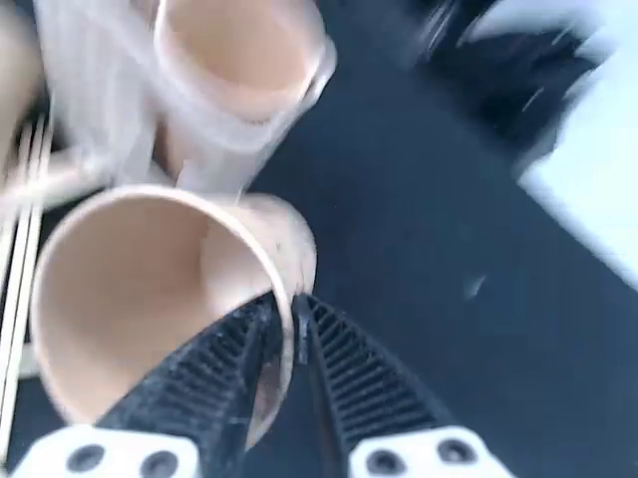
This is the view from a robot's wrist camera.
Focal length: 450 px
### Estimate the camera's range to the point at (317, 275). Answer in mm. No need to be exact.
373 mm

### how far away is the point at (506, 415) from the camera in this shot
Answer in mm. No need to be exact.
397 mm

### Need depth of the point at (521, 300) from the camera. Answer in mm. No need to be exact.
450 mm

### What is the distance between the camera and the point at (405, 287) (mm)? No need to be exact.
402 mm

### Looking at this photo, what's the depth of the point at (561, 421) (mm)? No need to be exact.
418 mm

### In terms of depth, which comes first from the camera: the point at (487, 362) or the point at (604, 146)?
The point at (487, 362)

